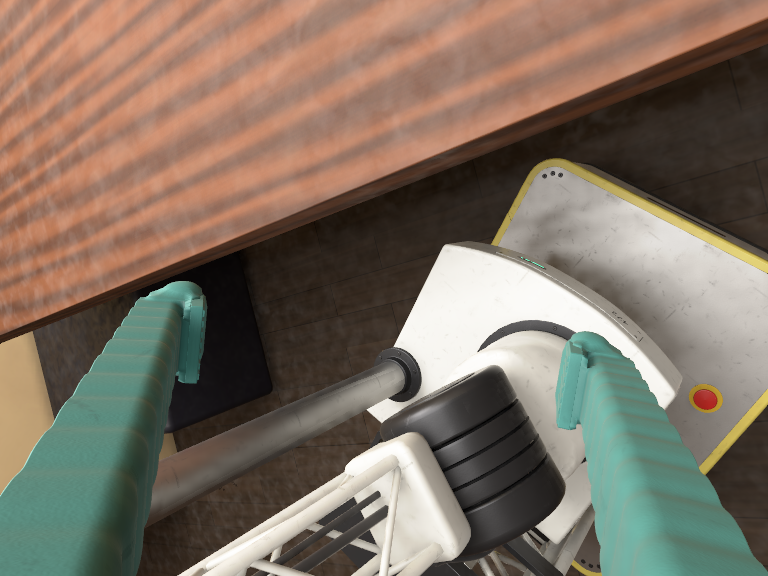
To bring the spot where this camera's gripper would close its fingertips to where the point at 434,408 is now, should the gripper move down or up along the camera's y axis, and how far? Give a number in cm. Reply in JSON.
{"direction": "down", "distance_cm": 8.0}

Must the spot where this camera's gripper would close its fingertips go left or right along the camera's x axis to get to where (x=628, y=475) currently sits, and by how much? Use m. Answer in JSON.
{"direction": "right", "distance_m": 0.061}

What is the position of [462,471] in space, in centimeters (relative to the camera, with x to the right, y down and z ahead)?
(7.2, 16.9, 50.3)

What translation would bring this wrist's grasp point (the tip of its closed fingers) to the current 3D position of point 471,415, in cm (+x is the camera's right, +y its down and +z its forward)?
(8.2, 8.6, 21.0)

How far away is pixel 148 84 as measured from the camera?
0.788m

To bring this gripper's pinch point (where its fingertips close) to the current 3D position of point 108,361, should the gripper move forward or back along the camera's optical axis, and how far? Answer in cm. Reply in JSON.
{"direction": "back", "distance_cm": 13.4}

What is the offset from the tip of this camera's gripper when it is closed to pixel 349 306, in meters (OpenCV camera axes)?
(-0.103, 0.022, 1.337)

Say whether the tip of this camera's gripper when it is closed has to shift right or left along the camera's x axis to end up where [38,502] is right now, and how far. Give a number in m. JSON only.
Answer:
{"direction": "left", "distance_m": 0.057}

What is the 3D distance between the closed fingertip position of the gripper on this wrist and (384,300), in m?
1.261

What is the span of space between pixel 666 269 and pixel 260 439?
27.18 inches

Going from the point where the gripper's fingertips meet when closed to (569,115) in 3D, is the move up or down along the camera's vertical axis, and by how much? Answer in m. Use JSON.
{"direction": "up", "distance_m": 0.197}

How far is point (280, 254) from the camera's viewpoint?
5.812 feet

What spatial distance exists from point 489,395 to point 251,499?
1752mm

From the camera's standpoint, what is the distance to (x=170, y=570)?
2.413 metres

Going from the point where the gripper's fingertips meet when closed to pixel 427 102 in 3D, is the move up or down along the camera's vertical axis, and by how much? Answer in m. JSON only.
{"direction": "up", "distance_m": 0.217}

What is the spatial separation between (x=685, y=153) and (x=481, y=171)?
0.442 metres

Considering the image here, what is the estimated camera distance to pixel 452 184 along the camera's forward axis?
4.573ft

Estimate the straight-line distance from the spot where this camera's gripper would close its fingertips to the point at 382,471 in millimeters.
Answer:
210

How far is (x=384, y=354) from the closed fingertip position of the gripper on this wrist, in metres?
0.589

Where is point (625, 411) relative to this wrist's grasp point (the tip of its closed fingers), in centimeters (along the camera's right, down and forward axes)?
(8.3, 0.9, -11.5)
